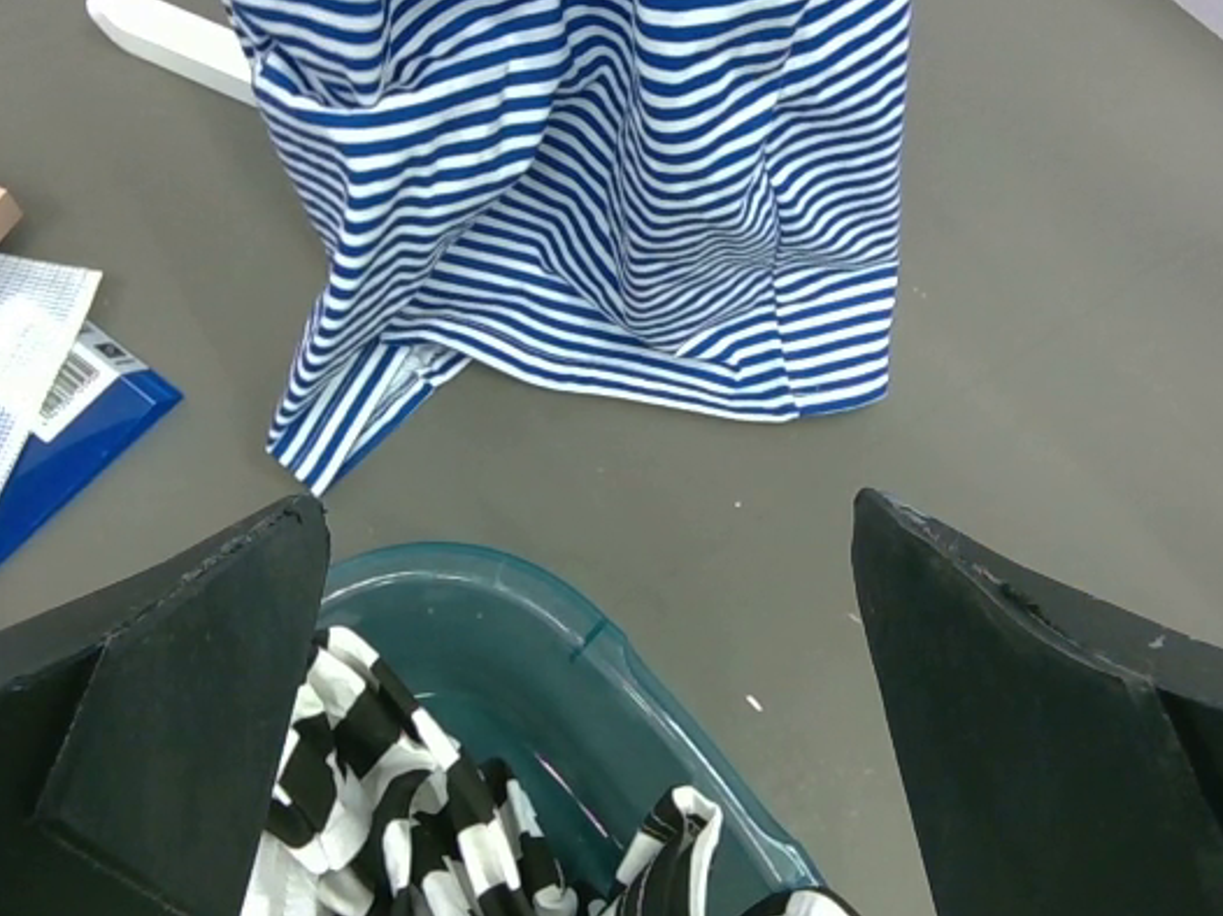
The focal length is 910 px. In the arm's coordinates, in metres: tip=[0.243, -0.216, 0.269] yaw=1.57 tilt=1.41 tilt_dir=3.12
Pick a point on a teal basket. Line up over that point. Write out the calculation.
Teal basket: at (533, 680)
Where the gripper would land: (529, 750)
Error right in the picture ≈ -0.001 m
Error up in the picture ≈ 0.018 m
Picture right, in the arm's axes = (cos(yaw), sin(yaw)) = (cos(1.57), sin(1.57)) = (0.001, 1.000)
Picture up, in the arm's axes = (-sin(yaw), cos(yaw)) = (-1.000, 0.001)
Move = error right × picture right + error up × picture up = -0.001 × (0.001, 1.000) + 0.018 × (-1.000, 0.001) = (-0.018, -0.001) m
Target = tip + move = (0.243, -0.216) + (-0.018, -0.001) = (0.225, -0.217) m
Length of the move = √((-0.018)² + (-0.001)²) = 0.018 m
Lined up before moving (within 0.02 m)? 0.018 < 0.02, so yes
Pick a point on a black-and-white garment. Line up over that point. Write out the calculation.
Black-and-white garment: at (405, 847)
Where the gripper would land: (529, 750)
Error right in the picture ≈ -0.038 m
Error up in the picture ≈ -0.038 m
Picture right, in the arm's axes = (cos(yaw), sin(yaw)) = (cos(1.57), sin(1.57)) = (0.001, 1.000)
Picture up, in the arm's axes = (-sin(yaw), cos(yaw)) = (-1.000, 0.001)
Move = error right × picture right + error up × picture up = -0.038 × (0.001, 1.000) + (-0.038) × (-1.000, 0.001) = (0.038, -0.038) m
Target = tip + move = (0.243, -0.216) + (0.038, -0.038) = (0.281, -0.254) m
Length of the move = √(0.038² + (-0.038)²) = 0.054 m
Lined up before moving (within 0.02 m)? 0.054 ≥ 0.02, so no
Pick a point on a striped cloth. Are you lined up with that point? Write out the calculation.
Striped cloth: at (580, 80)
Where the gripper would land: (529, 750)
Error right in the picture ≈ 0.005 m
Error up in the picture ≈ 0.187 m
Picture right, in the arm's axes = (cos(yaw), sin(yaw)) = (cos(1.57), sin(1.57)) = (0.001, 1.000)
Picture up, in the arm's axes = (-sin(yaw), cos(yaw)) = (-1.000, 0.001)
Move = error right × picture right + error up × picture up = 0.005 × (0.001, 1.000) + 0.187 × (-1.000, 0.001) = (-0.187, 0.005) m
Target = tip + move = (0.243, -0.216) + (-0.187, 0.005) = (0.056, -0.211) m
Length of the move = √((-0.187)² + 0.005²) = 0.187 m
Lined up (within 0.02 m)? 0.187 ≥ 0.02, so no
